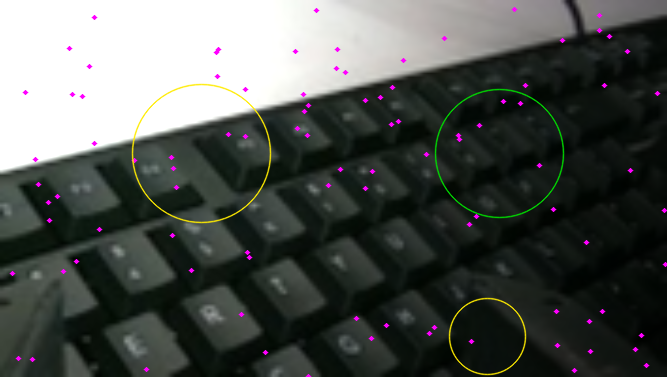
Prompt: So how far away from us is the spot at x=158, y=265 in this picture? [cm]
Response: Approximately 17.3 cm

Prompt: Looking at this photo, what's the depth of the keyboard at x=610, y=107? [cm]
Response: Approximately 30.4 cm

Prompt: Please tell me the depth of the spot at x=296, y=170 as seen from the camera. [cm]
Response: Approximately 22.0 cm

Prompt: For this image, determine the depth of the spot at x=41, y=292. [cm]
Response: Approximately 9.5 cm

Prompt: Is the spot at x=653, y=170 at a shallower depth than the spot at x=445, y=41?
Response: Yep

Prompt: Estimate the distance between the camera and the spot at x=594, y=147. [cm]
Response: Approximately 28.0 cm

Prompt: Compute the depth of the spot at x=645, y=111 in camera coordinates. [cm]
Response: Approximately 31.3 cm

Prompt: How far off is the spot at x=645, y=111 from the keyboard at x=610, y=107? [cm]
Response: Approximately 1.6 cm

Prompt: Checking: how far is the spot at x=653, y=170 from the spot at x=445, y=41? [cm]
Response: Approximately 9.9 cm

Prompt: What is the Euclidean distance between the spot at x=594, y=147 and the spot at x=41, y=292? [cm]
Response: Approximately 21.8 cm

